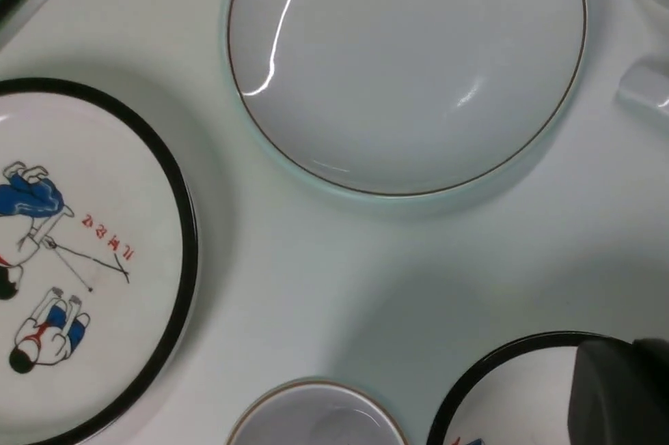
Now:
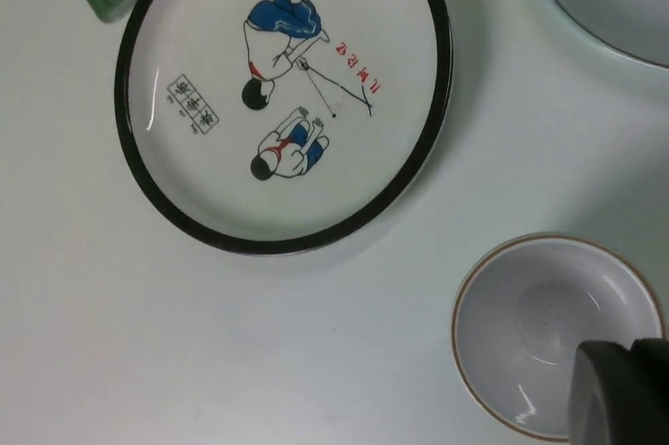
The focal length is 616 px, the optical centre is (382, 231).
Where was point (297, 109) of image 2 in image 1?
[51, 290]
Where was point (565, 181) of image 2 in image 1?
[328, 309]
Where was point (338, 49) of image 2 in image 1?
[84, 222]
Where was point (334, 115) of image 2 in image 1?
[90, 289]
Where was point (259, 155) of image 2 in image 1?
[17, 347]
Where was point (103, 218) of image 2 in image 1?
out of view
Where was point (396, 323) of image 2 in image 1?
out of view
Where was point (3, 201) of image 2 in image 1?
out of view
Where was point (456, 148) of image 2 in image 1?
[222, 298]
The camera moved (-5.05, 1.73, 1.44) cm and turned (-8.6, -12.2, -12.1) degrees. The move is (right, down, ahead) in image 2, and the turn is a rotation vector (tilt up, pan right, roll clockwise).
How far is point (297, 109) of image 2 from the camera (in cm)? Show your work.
Match in image 1: (51, 290)
Lens distortion: small
Without the rotation = (51, 290) rotated by (8.6, 12.2, 12.1) degrees = (208, 145)
Shift in x = 208 - 297 = -89 px
Pixels from centre = 208 - 382 = -174 px
Depth = (focal length * move right - pixels from centre * move ahead) / shift = (616 * (-5.05) - (-174) * 1.44) / (-89) = (-3110.8 - (-250.56)) / (-89) = -2860.24 / (-89) = 32.1 cm
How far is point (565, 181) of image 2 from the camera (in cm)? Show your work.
Match in image 1: (328, 309)
Lens distortion: small
Without the rotation = (328, 309) rotated by (8.6, 12.2, 12.1) degrees = (454, 217)
Shift in x = 454 - 565 = -111 px
Pixels from centre = 454 - 382 = 72 px
Depth = (focal length * move right - pixels from centre * move ahead) / shift = (616 * (-5.05) - 72 * 1.44) / (-111) = (-3110.8 - 103.68) / (-111) = -3214.48 / (-111) = 29.0 cm
